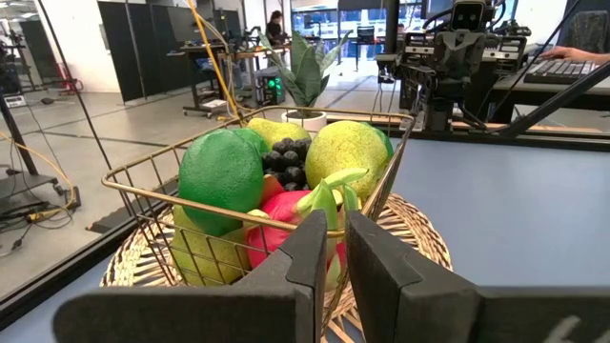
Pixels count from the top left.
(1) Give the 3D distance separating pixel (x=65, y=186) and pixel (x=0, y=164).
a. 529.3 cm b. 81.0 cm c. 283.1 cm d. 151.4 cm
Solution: b
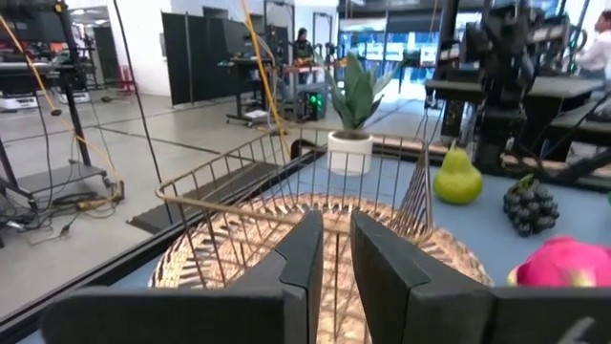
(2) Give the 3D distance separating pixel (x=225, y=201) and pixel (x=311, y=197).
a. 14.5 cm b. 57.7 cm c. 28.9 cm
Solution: a
